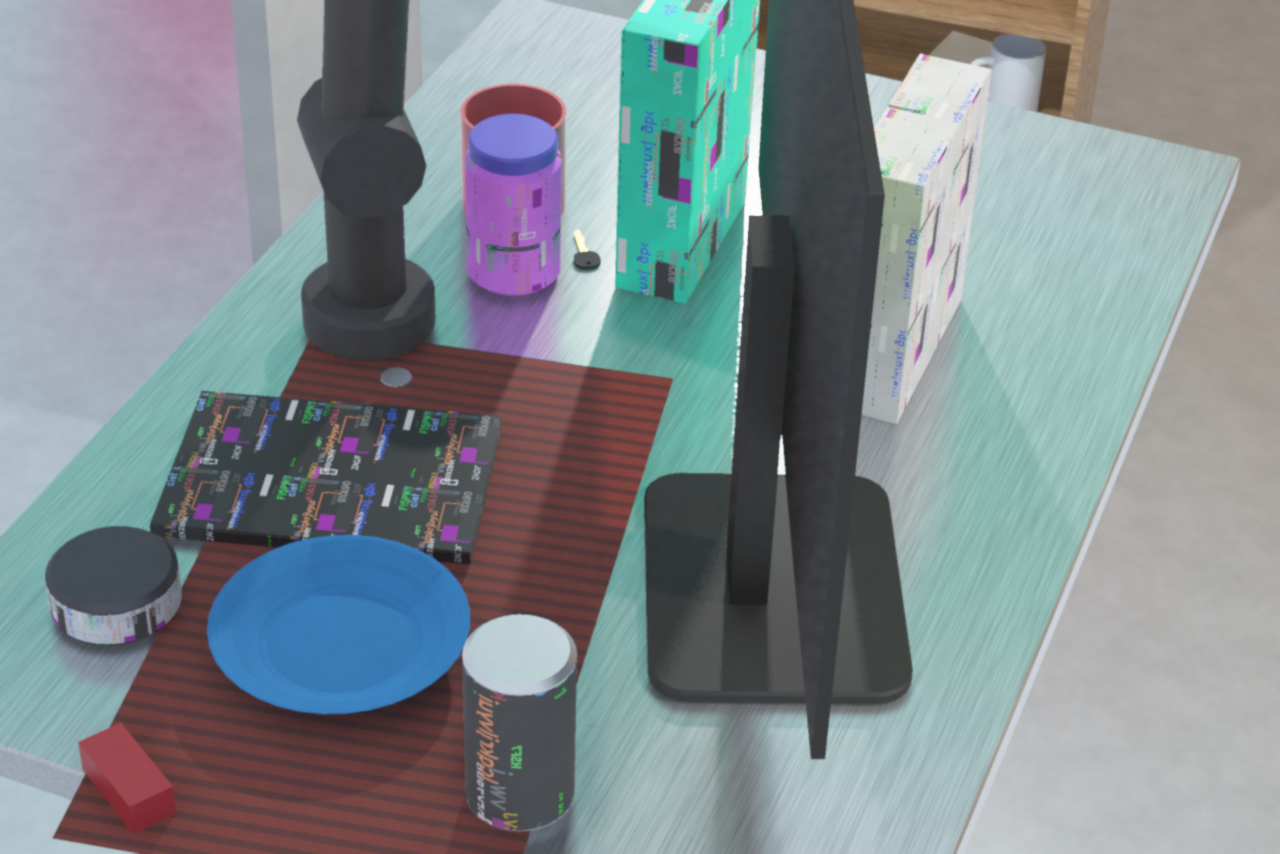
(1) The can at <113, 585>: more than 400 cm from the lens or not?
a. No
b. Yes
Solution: a.
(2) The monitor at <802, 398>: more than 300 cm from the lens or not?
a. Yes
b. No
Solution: b.
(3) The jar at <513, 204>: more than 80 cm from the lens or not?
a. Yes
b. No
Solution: a.
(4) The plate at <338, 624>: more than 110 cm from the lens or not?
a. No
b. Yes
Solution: b.
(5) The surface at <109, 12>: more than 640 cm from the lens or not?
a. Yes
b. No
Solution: b.
